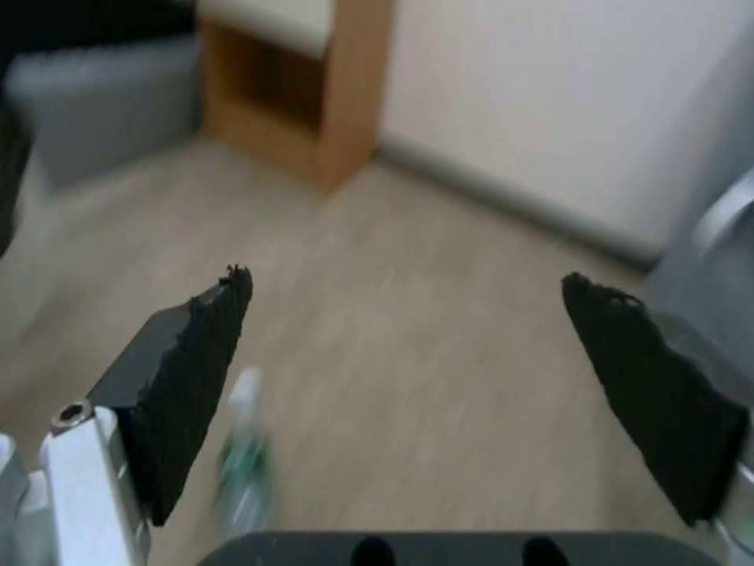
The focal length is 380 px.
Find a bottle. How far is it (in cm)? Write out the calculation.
Pixel: (244, 474)
Opposite edges: (221, 453), (269, 453)
Apparent size = 269 - 221 = 48 px
Actual size: about 5.2 cm
Depth = focal length * actual size / apparent size = 380 * 5.2 / 48 = 41.2 cm
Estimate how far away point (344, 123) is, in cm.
97.6
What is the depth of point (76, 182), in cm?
79.5
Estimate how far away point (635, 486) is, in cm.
55.8
